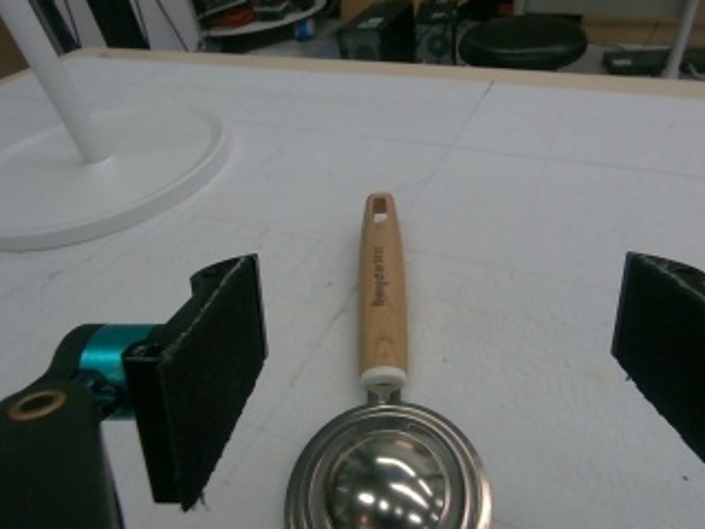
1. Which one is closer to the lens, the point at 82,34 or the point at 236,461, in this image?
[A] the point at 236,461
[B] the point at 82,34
[A]
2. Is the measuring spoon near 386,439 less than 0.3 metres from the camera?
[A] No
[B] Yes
[B]
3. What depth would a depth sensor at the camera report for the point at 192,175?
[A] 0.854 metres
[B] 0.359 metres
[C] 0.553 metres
[B]
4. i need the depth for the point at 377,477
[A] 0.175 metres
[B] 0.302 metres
[A]
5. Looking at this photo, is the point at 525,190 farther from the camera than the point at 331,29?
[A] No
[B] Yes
[A]
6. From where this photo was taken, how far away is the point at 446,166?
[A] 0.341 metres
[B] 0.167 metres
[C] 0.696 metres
[A]
